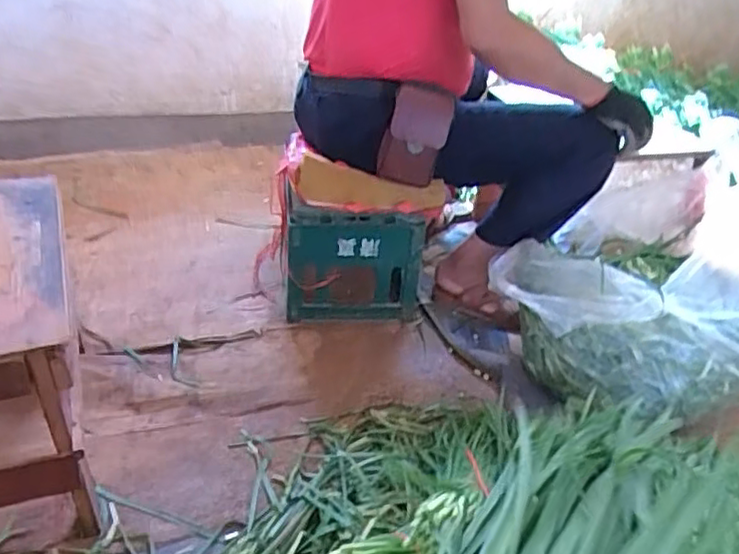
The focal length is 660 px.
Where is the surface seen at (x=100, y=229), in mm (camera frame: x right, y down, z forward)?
(-611, -108, 1495)

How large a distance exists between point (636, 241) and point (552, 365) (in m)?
0.340

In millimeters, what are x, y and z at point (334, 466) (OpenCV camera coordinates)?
(-54, 291, 1019)

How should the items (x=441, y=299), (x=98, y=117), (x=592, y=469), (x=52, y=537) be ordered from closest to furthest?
(x=592, y=469)
(x=52, y=537)
(x=441, y=299)
(x=98, y=117)

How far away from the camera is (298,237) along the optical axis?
1.242m

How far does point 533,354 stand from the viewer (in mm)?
1227

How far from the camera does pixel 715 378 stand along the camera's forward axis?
1133 millimetres

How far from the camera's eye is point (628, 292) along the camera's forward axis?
117.0 centimetres

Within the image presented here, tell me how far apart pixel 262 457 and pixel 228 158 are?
0.973m

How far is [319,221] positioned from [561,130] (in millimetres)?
467

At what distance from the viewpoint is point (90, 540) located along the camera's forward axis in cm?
89.9

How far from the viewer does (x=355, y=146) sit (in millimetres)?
1327

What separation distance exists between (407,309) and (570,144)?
0.451 meters

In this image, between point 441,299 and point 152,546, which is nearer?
point 152,546

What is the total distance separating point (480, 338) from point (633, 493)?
3.125 feet

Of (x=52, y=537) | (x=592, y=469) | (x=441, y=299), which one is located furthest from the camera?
(x=441, y=299)

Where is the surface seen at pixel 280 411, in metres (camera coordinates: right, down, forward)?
(-0.154, 0.232, 1.145)

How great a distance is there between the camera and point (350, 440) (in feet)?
3.573

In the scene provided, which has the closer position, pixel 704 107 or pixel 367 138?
pixel 367 138

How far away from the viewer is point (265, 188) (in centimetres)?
172.2

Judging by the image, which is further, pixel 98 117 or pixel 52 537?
pixel 98 117

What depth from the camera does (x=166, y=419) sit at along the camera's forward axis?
1.092 m

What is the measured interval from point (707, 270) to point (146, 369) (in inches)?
39.30
